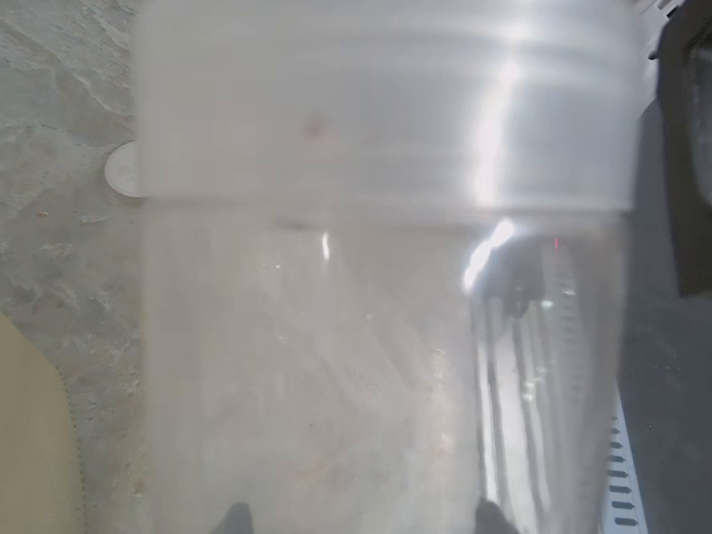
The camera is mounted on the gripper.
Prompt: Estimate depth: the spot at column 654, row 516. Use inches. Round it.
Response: The spot at column 654, row 516 sits about 14 in away.

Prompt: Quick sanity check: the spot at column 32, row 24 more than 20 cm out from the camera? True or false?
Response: true

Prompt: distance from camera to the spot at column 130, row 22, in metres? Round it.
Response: 0.52 m.

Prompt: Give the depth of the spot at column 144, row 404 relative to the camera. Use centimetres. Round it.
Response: Estimated at 34 cm.

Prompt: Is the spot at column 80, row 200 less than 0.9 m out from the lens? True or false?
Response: true

